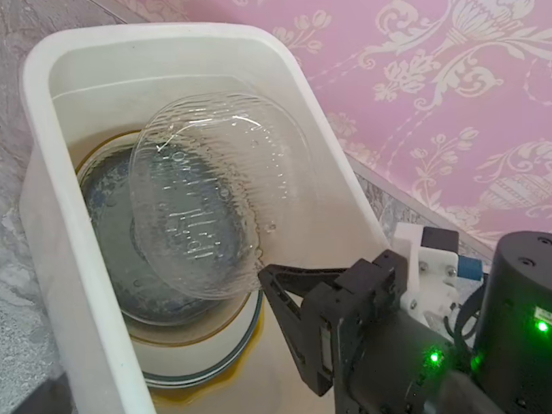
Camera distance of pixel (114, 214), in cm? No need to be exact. I'd say 38 centimeters.
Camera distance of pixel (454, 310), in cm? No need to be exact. I'd say 32 centimeters.
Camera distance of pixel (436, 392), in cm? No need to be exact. I'd say 25 centimeters.
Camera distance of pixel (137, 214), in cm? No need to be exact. I'd say 40 centimeters.
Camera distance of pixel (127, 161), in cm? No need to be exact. I'd say 40 centimeters.
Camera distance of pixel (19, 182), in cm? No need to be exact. I'd say 40 centimeters.
